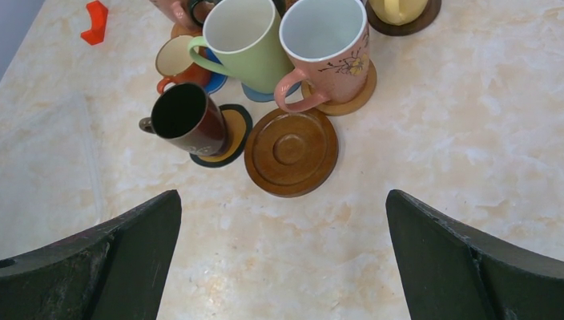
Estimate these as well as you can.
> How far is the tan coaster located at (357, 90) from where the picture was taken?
37.0 centimeters.
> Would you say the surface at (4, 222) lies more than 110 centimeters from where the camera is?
no
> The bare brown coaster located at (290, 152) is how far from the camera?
Around 39.4 centimeters.
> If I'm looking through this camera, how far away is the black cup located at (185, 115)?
39.1 centimeters from the camera.
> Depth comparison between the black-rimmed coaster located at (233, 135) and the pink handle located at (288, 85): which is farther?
The farther one is the black-rimmed coaster.
